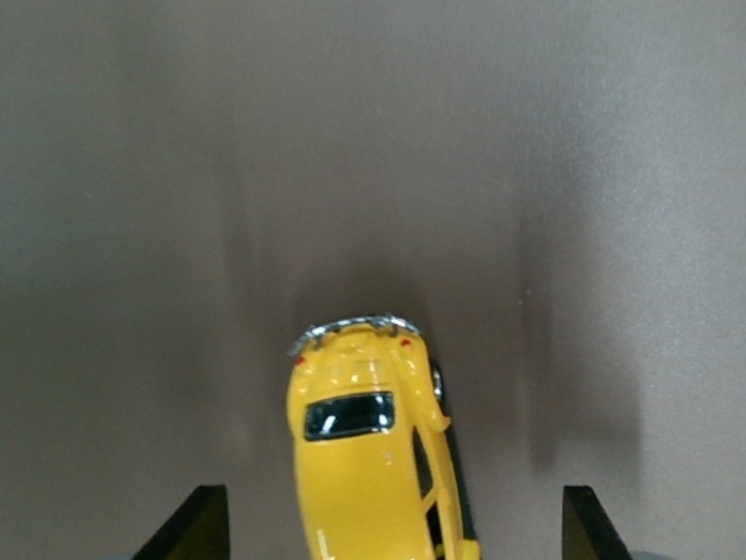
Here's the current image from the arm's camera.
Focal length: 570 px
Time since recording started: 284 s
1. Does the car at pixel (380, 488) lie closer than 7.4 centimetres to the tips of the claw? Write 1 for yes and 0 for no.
1
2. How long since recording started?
It has been 284 seconds since recording started.
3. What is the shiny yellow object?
A toy car
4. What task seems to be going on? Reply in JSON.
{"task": "picking up a toy car"}
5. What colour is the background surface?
Grey
